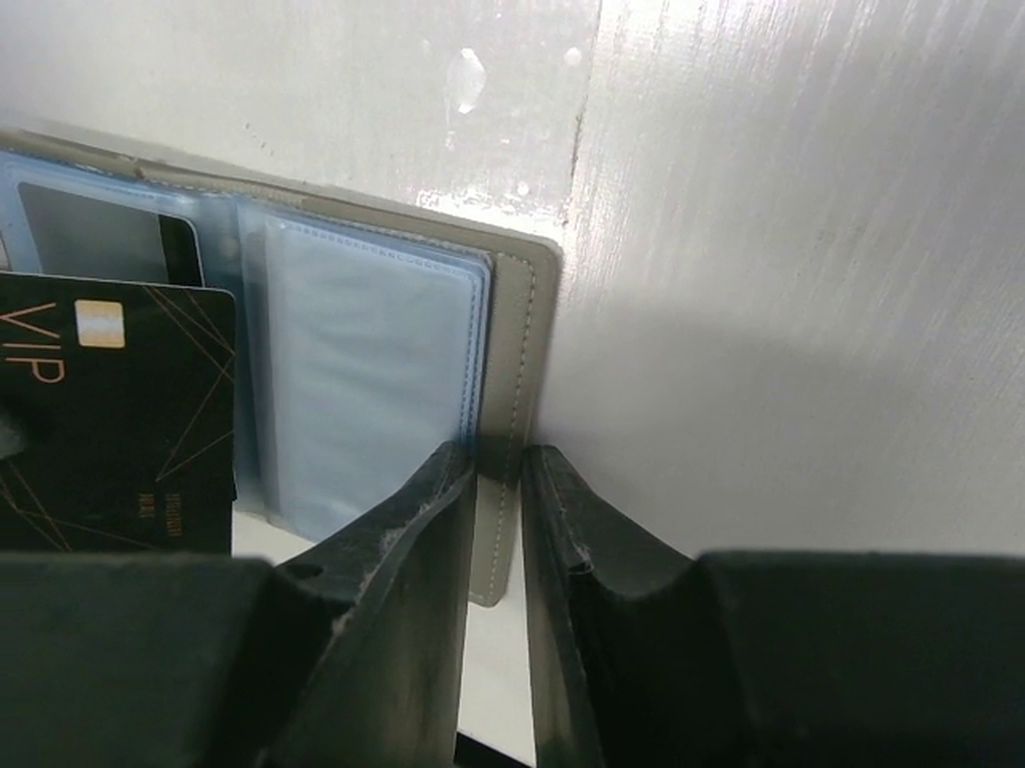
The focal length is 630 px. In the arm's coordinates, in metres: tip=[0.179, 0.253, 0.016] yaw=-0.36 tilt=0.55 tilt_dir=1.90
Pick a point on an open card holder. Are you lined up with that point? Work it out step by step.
Open card holder: at (529, 352)
Spot straight below the gripper: (497, 458)
Gap right in the picture ≈ 0.007 m
Gap up in the picture ≈ 0.028 m
Picture right, in the arm's axes = (cos(yaw), sin(yaw)) = (cos(-0.36), sin(-0.36)) = (0.936, -0.352)
Picture up, in the arm's axes = (-sin(yaw), cos(yaw)) = (0.352, 0.936)
Move = gap right · picture right + gap up · picture up = 0.007 · (0.936, -0.352) + 0.028 · (0.352, 0.936) = (0.016, 0.024) m
Goal = tip + move = (0.179, 0.253) + (0.016, 0.024) = (0.195, 0.277) m
Length of the move = √(0.016² + 0.024²) = 0.029 m
Lined up (within 0.02 m)? 0.029 ≥ 0.02, so no
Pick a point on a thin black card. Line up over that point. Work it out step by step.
Thin black card: at (112, 424)
Spot straight below the gripper: (497, 458)
Gap right in the picture ≈ -0.085 m
Gap up in the picture ≈ 0.008 m
Picture right, in the arm's axes = (cos(yaw), sin(yaw)) = (cos(-0.36), sin(-0.36)) = (0.936, -0.352)
Picture up, in the arm's axes = (-sin(yaw), cos(yaw)) = (0.352, 0.936)
Move = gap right · picture right + gap up · picture up = -0.085 · (0.936, -0.352) + 0.008 · (0.352, 0.936) = (-0.077, 0.037) m
Goal = tip + move = (0.179, 0.253) + (-0.077, 0.037) = (0.102, 0.290) m
Length of the move = √((-0.077)² + 0.037²) = 0.085 m
Lined up already (within 0.02 m)? 0.085 ≥ 0.02, so no
